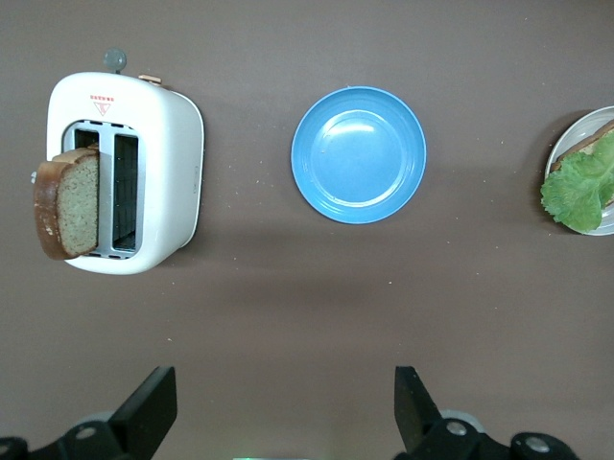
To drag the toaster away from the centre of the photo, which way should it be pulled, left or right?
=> Left.
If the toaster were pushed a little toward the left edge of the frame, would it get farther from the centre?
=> Yes.
